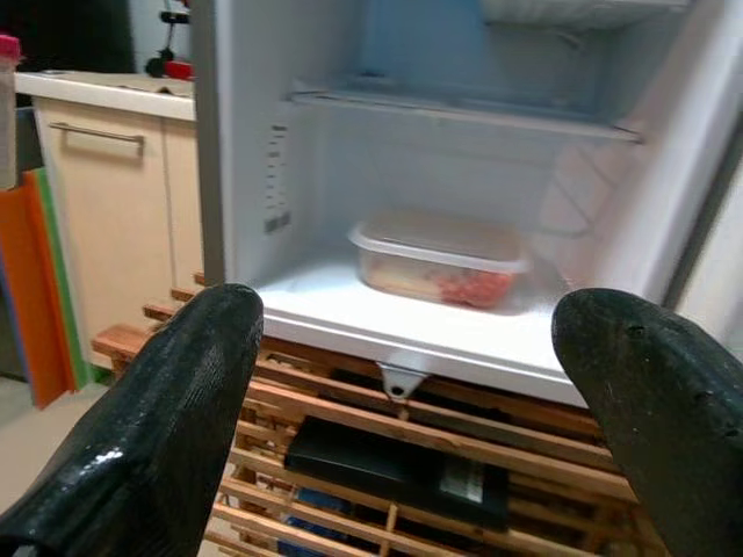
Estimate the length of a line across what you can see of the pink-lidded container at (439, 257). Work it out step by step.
Real size ~ 17.4 cm
Endpoints: (355, 244), (526, 272)
Size in the image = sqrt((526 - 355)**2 + (272 - 244)**2) = 173 px
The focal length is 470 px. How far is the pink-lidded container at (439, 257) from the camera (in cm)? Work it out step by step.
Depth = focal length * real size / size in the image = 470 * 17.4 / 173 = 47.3 cm
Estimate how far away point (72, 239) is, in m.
1.061
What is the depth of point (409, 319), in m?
0.460
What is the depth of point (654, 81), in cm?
41.2
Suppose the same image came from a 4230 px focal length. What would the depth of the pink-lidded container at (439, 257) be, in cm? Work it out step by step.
Depth = focal length * real size / size in the image = 4230 * 17.4 / 173 = 425.4 cm
